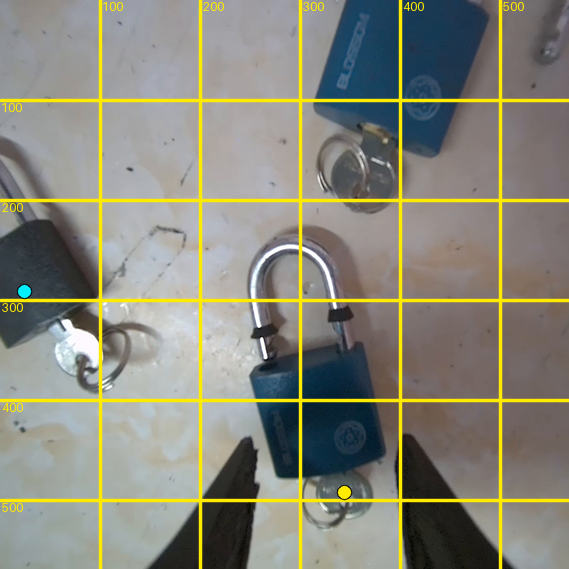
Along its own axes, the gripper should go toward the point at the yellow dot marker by 8 millimeters to the right and 27 millimeters down.
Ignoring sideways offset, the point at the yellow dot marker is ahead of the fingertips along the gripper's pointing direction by 8 millimeters.
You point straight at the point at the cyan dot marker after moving 91 millimeters to the left and 40 millimeters up.
